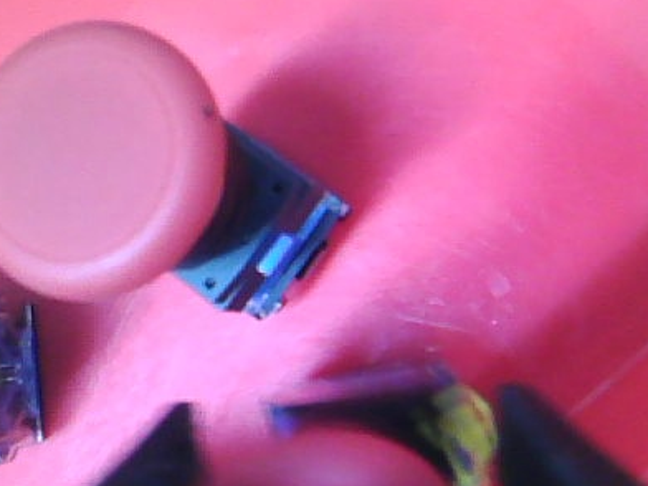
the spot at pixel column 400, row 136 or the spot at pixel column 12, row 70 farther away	the spot at pixel column 400, row 136
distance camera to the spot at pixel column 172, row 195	0.11 m
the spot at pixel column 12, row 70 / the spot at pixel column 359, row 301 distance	0.09 m
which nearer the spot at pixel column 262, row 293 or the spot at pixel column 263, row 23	the spot at pixel column 262, row 293
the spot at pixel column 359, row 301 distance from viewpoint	0.18 m
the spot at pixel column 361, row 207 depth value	0.18 m
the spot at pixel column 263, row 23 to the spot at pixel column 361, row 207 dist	0.05 m
